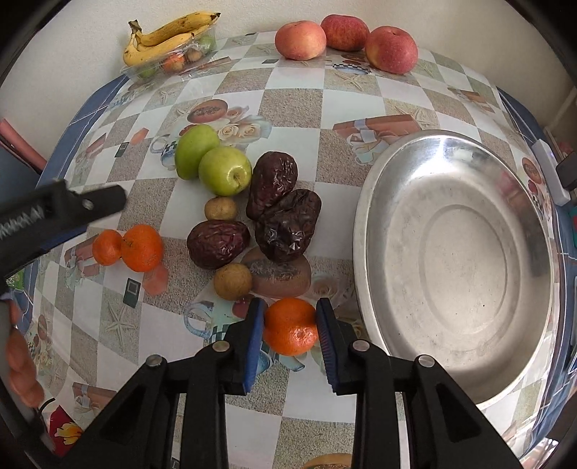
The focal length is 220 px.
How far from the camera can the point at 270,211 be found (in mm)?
149

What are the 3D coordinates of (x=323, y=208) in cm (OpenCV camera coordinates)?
(2.8, -3.1, 16.8)

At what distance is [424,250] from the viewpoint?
0.15 metres

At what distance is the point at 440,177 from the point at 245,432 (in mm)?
272

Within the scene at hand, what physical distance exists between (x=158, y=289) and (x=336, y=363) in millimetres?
155

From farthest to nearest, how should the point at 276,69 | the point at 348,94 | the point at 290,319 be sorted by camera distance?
the point at 276,69, the point at 348,94, the point at 290,319

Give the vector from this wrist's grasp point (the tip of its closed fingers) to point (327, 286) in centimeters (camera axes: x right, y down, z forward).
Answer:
(2.7, -0.9, 2.3)

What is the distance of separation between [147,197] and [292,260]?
0.17 metres

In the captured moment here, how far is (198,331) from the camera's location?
0.491 feet

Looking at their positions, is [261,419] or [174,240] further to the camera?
[174,240]

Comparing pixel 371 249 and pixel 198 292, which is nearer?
pixel 371 249

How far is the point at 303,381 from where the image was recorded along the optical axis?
13.5 cm

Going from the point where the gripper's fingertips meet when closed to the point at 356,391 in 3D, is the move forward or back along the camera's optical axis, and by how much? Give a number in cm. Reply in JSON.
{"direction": "back", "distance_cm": 6.3}

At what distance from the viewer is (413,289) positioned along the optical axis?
0.14 m

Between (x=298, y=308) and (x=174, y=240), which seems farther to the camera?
(x=174, y=240)

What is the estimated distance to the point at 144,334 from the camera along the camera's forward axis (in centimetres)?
15.3

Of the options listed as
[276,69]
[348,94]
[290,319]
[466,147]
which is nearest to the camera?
[290,319]

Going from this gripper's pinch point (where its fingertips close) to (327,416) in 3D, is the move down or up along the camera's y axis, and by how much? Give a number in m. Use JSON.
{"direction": "down", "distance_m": 0.085}

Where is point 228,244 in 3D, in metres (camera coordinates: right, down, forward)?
(-0.039, -0.002, 0.142)

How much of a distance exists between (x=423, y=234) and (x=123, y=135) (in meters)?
0.39

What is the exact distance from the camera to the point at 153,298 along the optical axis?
16.0 centimetres

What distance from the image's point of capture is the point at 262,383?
136mm

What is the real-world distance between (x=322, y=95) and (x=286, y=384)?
271 millimetres

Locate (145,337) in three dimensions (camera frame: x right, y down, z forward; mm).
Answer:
(-122, 77, 152)

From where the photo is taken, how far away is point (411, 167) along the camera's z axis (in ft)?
0.50

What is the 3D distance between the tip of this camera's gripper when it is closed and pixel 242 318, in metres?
0.04

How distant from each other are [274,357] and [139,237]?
136mm
